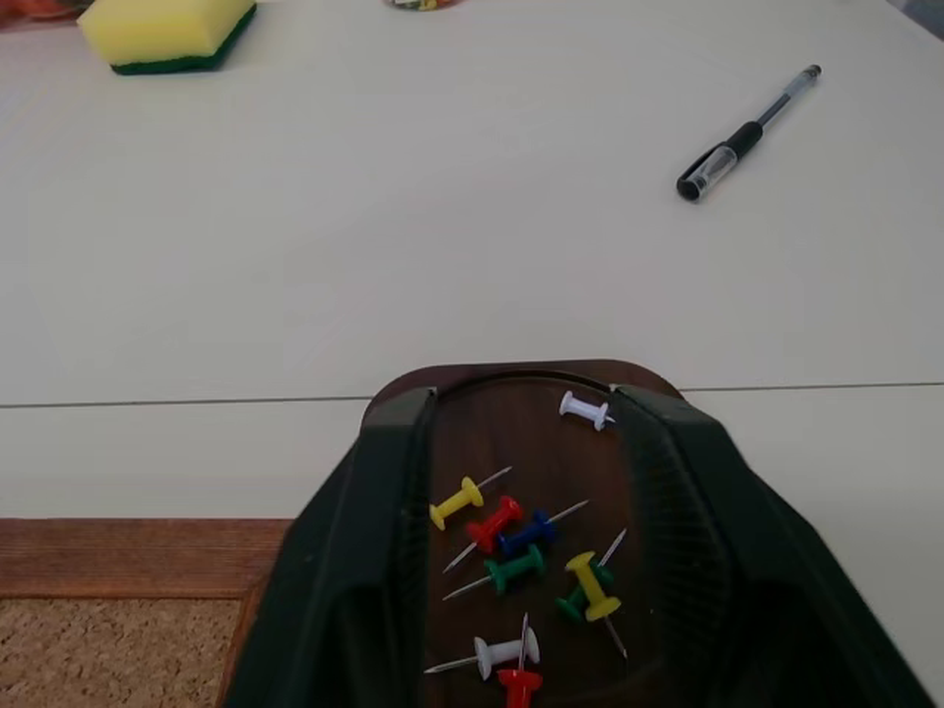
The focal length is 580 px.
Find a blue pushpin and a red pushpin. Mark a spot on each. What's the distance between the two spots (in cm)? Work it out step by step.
Blue pushpin: pixel (542, 530), depth ≈ 15.5 cm
Red pushpin: pixel (487, 534), depth ≈ 15.4 cm
Offset across the image ≈ 1.5 cm
Depth offset = 15.5 − 15.4 = 0.1 cm
Distance = √(offset across the image² + depth offset²) = √(1.5² + 0.1²) = 1.5 cm
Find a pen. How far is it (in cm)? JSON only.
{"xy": [716, 162], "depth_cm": 26.4}
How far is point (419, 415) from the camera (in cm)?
7.8
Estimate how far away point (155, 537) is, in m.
0.140
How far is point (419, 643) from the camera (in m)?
0.068
